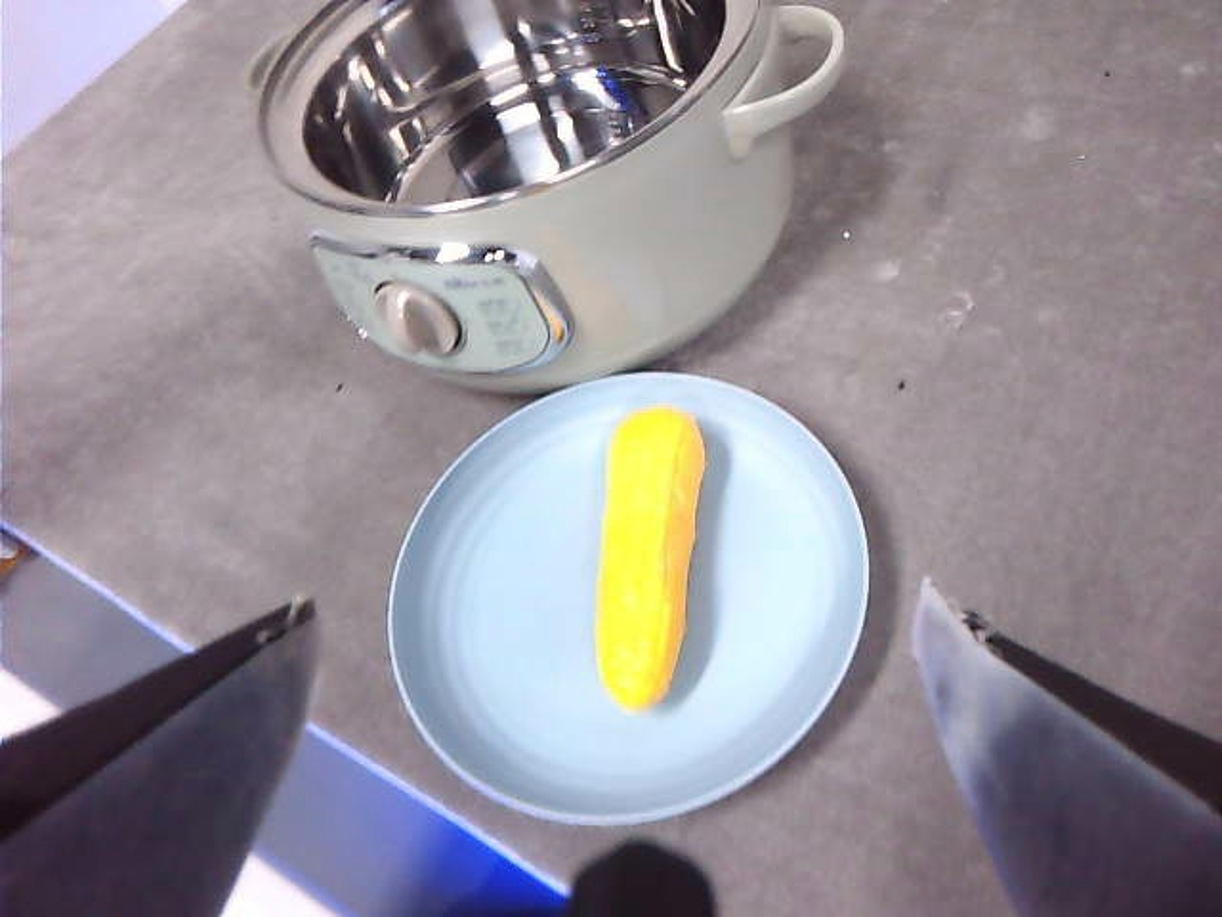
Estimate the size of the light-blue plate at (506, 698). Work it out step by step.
True size ≈ 20.2 cm
Edges: (456, 771), (800, 427)
Size in pixels = √((800 - 456)² + (771 - 427)²) = 486 px
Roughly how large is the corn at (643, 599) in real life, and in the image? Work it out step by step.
True size ≈ 13.0 cm
Edges: (633, 710), (661, 407)
Size in pixels = √((661 - 633)² + (710 - 407)²) = 304 px
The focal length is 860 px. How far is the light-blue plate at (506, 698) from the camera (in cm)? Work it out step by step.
Distance = focal length × true size / size in pixels = 860 × 20.2 / 486 = 35.7 cm
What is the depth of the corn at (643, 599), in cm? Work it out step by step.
Distance = focal length × true size / size in pixels = 860 × 13.0 / 304 = 36.8 cm
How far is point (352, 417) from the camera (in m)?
0.48
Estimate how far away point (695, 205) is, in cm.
36.5
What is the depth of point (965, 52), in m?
0.52
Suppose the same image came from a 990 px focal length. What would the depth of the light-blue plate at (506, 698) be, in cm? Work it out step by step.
Distance = focal length × true size / size in pixels = 990 × 20.2 / 486 = 41.1 cm
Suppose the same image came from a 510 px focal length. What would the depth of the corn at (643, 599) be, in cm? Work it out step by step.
Distance = focal length × true size / size in pixels = 510 × 13.0 / 304 = 21.8 cm
